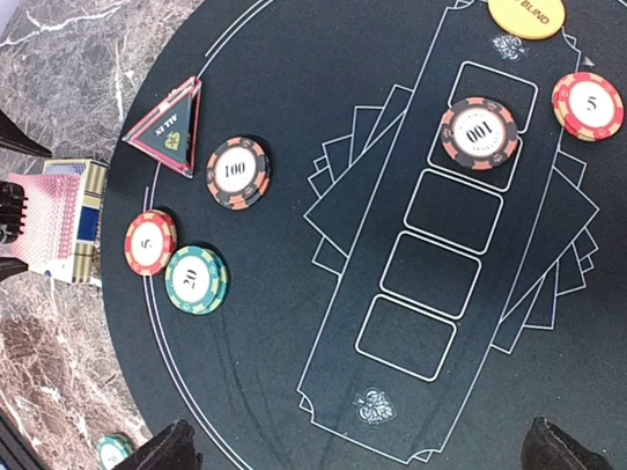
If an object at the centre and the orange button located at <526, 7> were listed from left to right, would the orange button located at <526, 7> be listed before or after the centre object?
after
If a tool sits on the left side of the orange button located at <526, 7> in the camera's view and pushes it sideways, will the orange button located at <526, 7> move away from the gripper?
yes
